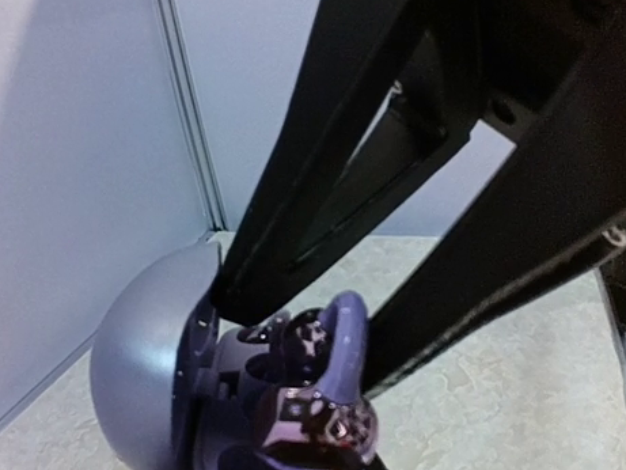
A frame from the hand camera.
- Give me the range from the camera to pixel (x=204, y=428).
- Roughly 2.6 inches
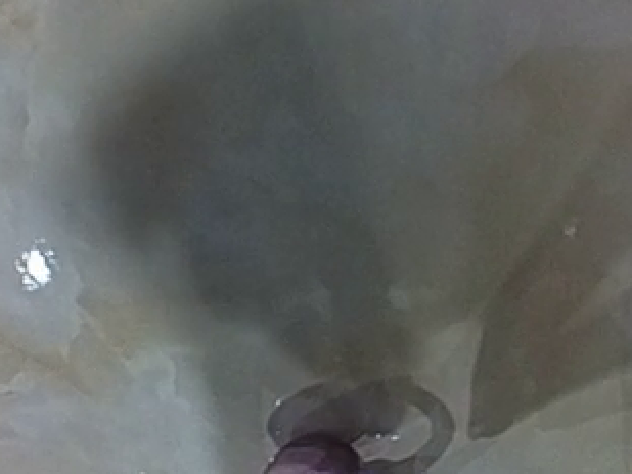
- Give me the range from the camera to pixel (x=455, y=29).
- Roughly 2.9 inches
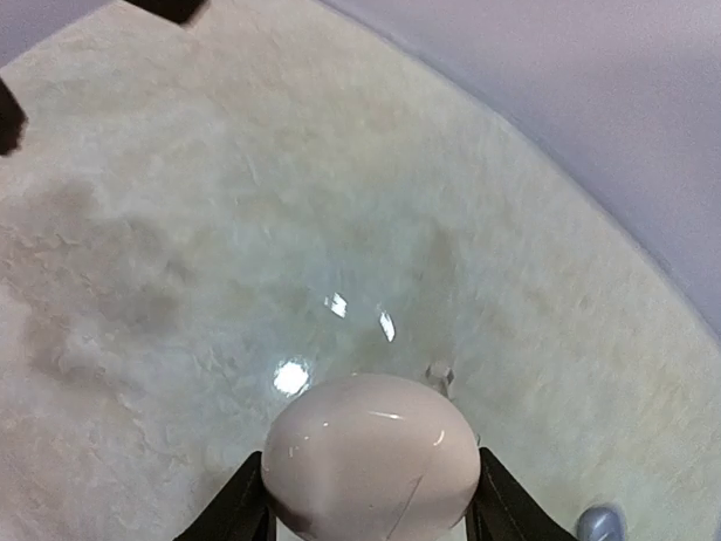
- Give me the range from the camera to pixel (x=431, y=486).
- Roughly 2.8 inches
